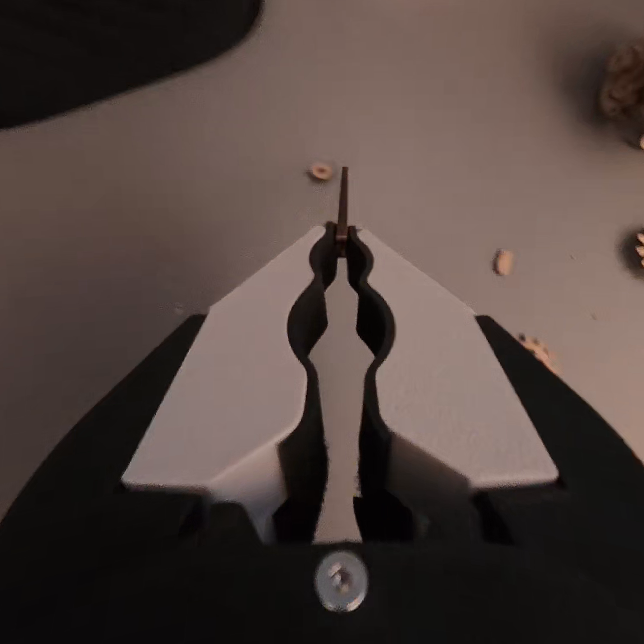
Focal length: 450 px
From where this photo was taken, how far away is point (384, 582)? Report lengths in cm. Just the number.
5.4
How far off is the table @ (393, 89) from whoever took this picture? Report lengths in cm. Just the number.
23.0
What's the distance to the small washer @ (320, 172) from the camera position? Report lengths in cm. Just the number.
22.2
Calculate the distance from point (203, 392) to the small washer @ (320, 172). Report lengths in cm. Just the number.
16.8
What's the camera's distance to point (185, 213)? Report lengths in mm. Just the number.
217
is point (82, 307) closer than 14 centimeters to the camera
Nope.
